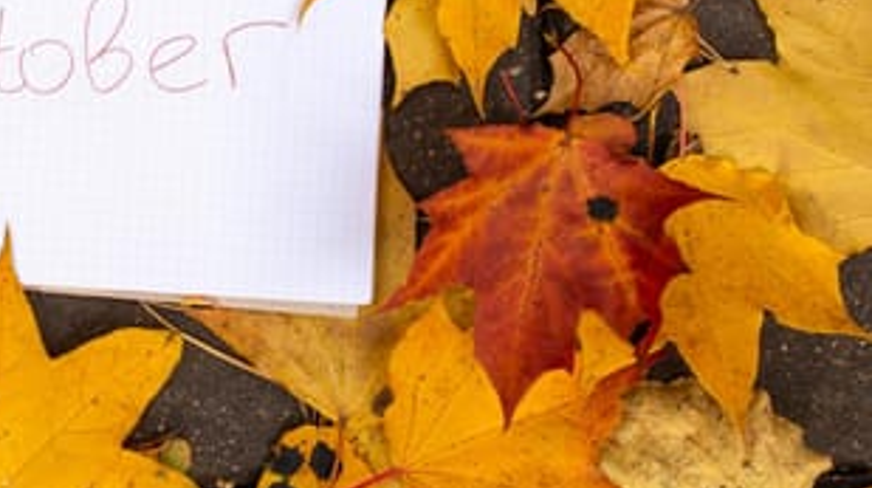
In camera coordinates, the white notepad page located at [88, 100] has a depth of 81.6 cm.
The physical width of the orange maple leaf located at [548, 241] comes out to 9.4 cm.
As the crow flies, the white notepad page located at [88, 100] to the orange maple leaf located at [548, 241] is 17.4 cm.
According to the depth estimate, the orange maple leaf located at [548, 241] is 76.7 cm from the camera.
